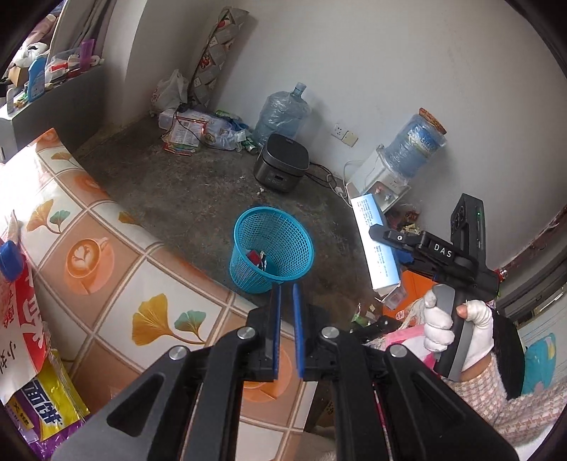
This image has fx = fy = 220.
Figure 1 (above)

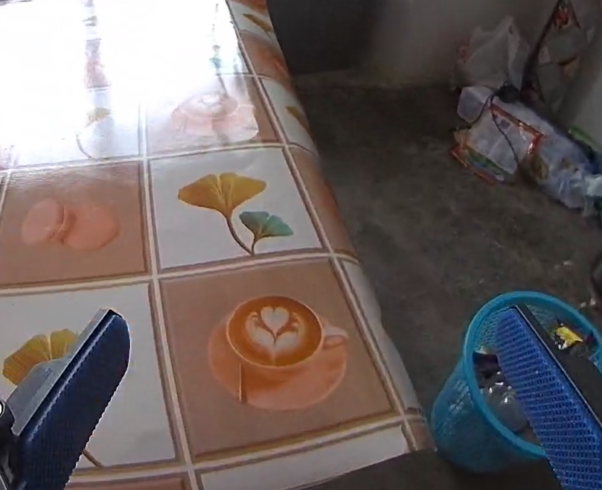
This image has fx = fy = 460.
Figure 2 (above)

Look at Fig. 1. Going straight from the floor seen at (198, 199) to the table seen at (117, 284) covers 76 cm.
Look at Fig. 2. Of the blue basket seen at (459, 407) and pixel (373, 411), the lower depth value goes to pixel (373, 411).
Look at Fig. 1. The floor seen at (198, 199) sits 86 cm from the camera.
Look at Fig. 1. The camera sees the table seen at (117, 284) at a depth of 16 cm.
